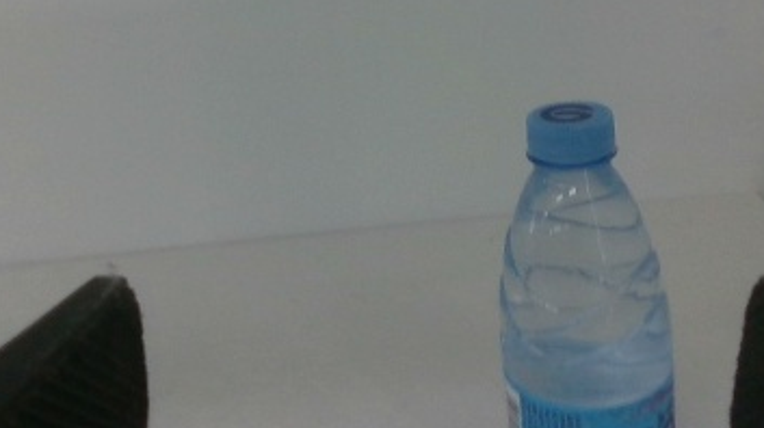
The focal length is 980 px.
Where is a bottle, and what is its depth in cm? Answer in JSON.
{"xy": [585, 299], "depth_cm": 35.2}
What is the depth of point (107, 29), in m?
0.630
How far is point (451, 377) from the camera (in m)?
0.500
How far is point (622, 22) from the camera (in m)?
0.623
